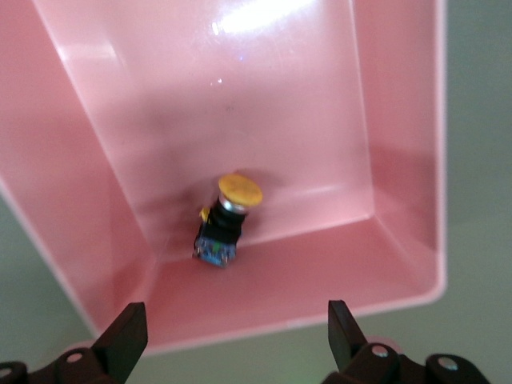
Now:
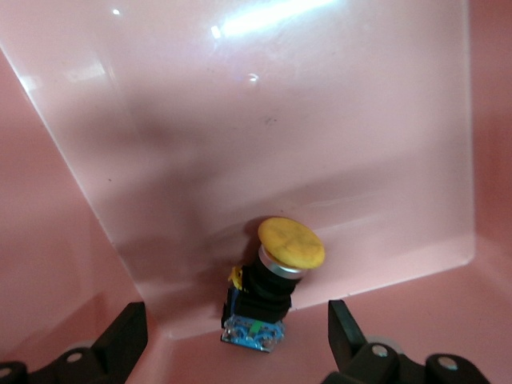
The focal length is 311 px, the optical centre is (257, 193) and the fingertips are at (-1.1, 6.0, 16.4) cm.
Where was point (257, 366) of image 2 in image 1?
[217, 277]
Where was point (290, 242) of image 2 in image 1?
[238, 187]
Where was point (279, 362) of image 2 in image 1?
[232, 275]
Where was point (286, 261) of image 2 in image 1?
[234, 200]
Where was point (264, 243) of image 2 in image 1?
[221, 189]
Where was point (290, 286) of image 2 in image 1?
[239, 219]
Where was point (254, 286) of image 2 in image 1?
[216, 219]
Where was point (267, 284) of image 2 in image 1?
[224, 218]
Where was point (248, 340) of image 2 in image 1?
[211, 258]
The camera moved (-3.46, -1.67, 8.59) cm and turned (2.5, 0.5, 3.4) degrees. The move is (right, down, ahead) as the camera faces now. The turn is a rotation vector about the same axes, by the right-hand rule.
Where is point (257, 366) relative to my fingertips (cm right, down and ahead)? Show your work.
In image 1: (217, 277)
Lens distortion: small
Corrected for the turn = (217, 277) rotated by (-2.5, -0.5, -3.4) degrees = (219, 294)
Disparity in y = 294 - 366 = -72 px
Pixels from centre = 294 - 193 = 101 px
Depth = (focal length · move down - pixels from centre · move ahead) / disparity = (311 · (-1.67) - 101 · 8.59) / (-72) = (-519.37 - 867.59) / (-72) = -1386.96 / (-72) = 19.3 cm
Right of the camera = (x - centre x) · depth / focal length = (257 - 257) · 19.3 / 311 = 0.0 cm
Down from the camera = (y - centre y) · depth / focal length = (366 - 193) · 19.3 / 311 = 10.7 cm
Offset = (right, down, depth) - fingertips = (0.0, 10.7, 19.3) - (-1.1, 6.0, 16.4) = (1.1, 4.7, 2.9) cm
Between the fingers? no
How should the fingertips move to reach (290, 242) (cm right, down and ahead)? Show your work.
In image 1: (238, 187)
Lens distortion: small
Corrected for the turn = (238, 187) rotated by (-2.5, -0.5, -3.4) degrees = (235, 202)
Disparity in x = 235 - 290 = -55 px
Pixels from centre = 235 - 257 = -22 px
Depth = (focal length · move right - pixels from centre · move ahead) / disparity = (311 · (-3.46) - (-22) · 8.59) / (-55) = (-1076.06 - (-188.98)) / (-55) = -887.08 / (-55) = 16.1 cm
Right of the camera = (x - centre x) · depth / focal length = (290 - 257) · 16.1 / 311 = 1.7 cm
Down from the camera = (y - centre y) · depth / focal length = (242 - 193) · 16.1 / 311 = 2.5 cm
Offset = (right, down, depth) - fingertips = (1.7, 2.5, 16.1) - (-1.1, 6.0, 16.4) = (2.8, -3.5, -0.3) cm
Between the fingers? no
